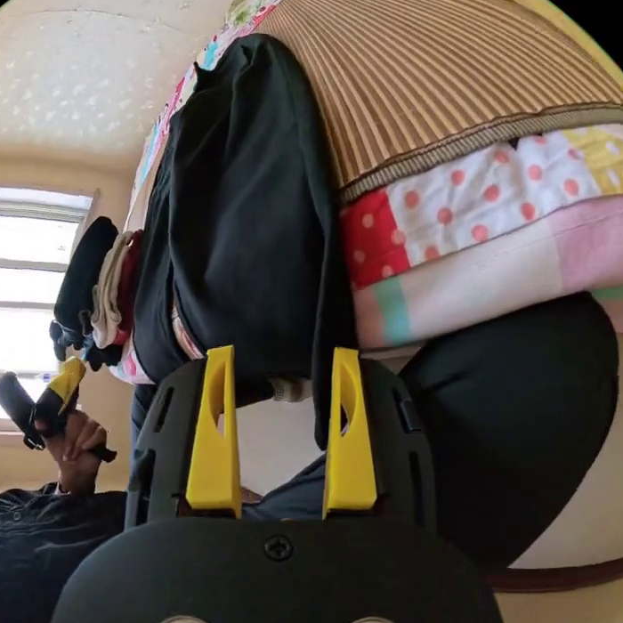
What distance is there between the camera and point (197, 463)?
58mm

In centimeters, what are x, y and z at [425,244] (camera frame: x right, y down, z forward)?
(5.9, -3.6, 12.1)

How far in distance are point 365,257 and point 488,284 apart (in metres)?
0.068

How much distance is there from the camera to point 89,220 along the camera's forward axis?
1.257 meters

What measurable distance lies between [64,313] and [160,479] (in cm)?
72.9

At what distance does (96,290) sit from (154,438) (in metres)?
0.692

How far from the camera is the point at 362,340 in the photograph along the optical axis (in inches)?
6.00

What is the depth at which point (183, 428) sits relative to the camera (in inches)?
2.67

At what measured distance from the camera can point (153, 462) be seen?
57mm

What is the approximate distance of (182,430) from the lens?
67mm

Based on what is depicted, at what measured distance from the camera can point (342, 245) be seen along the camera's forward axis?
152 mm

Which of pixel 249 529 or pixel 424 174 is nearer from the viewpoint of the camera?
pixel 249 529

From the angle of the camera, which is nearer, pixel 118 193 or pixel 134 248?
pixel 134 248

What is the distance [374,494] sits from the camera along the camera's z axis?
0.181 feet

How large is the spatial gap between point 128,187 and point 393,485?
7.195 feet

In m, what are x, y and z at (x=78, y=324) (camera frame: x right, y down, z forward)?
(-0.625, 0.005, 0.486)

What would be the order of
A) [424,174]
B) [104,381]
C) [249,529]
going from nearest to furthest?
1. [249,529]
2. [424,174]
3. [104,381]

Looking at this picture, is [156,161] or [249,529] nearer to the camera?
[249,529]

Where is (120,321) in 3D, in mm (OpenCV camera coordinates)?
(-504, 8, 538)

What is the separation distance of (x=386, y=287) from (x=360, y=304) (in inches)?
0.79

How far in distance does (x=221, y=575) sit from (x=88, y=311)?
0.723 meters

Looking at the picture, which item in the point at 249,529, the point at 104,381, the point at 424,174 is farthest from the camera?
the point at 104,381

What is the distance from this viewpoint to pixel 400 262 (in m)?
0.130
